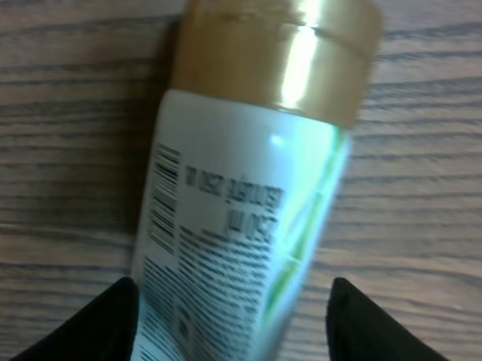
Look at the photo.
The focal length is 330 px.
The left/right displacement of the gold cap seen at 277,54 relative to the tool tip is 0.011 metres right.
